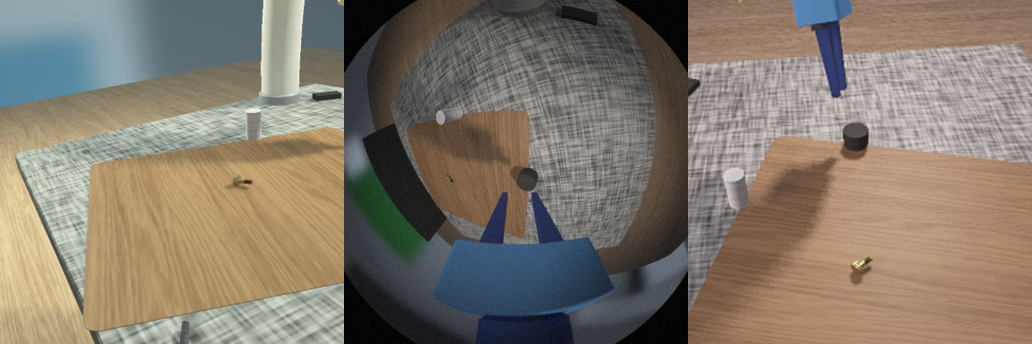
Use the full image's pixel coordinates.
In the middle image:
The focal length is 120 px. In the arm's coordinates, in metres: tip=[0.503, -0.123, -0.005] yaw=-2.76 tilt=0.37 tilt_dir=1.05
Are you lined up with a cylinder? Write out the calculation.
Cylinder: pixel (527, 179)
Going straight down, the gripper lands at: (531, 165)
Offset right in the picture ~ -0.002 m
Offset up in the picture ~ -0.013 m
Picture right, in the arm's axes = (cos(yaw), sin(yaw)) = (cos(-2.76), sin(-2.76)) = (-0.928, -0.372)
Picture up, in the arm's axes = (-sin(yaw), cos(yaw)) = (0.372, -0.928)
Move = offset right * picture right + offset up * picture up = -0.002 * (-0.928, -0.372) + (-0.013) * (0.372, -0.928) = (-0.003, 0.013) m
Target = tip + move = (0.503, -0.123) + (-0.003, 0.013) = (0.500, -0.110) m
Length of the move = sqrt((-0.003)**2 + 0.013**2) = 0.013 m
Lined up (within 0.02 m)? 0.013 < 0.02, so yes
